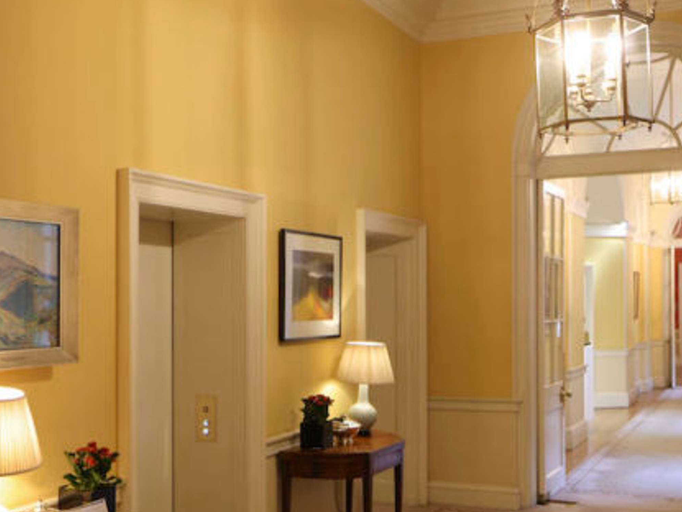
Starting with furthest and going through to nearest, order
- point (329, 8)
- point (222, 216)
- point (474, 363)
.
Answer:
point (474, 363), point (329, 8), point (222, 216)

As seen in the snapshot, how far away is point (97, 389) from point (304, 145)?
2440mm

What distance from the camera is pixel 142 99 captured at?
448cm

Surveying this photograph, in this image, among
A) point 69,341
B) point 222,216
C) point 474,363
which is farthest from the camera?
point 474,363

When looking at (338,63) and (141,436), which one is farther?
(338,63)

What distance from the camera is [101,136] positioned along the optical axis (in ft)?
13.7

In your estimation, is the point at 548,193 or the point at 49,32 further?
the point at 548,193

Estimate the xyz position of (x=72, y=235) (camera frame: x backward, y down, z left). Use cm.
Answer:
(-389, -8, 110)

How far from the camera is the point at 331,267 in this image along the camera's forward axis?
6262mm

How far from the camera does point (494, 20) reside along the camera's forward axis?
7724mm

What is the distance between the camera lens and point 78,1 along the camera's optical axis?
4.11 meters

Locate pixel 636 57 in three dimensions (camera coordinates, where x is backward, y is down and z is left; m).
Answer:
(-4.68, -0.94, -1.41)

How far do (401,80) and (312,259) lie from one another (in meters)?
2.20

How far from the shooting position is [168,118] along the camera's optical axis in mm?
4670

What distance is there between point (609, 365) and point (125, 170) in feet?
39.4

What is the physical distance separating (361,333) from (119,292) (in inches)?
104

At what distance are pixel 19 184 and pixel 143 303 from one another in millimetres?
1620

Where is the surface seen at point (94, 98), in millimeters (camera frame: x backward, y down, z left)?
(-4158, -674, 1064)

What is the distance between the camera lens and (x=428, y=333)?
7.85m

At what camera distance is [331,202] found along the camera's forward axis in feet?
20.8

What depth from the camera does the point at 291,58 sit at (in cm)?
591

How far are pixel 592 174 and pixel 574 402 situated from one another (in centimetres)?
422

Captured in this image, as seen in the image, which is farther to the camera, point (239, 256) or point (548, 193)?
point (548, 193)
